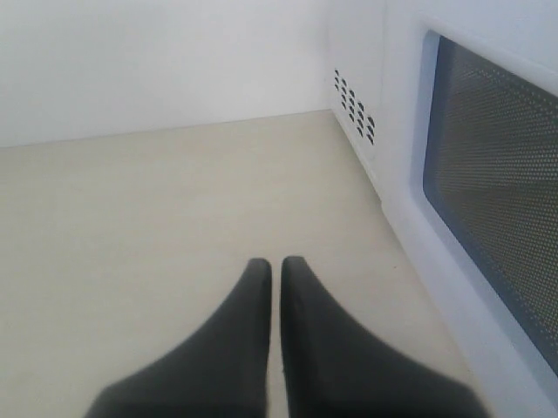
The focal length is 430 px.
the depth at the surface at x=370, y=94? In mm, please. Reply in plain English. 424 mm, roughly.
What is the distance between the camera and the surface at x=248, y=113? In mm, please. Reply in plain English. That's 646 mm.
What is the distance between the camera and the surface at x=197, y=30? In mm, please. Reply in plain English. I'd say 567 mm.
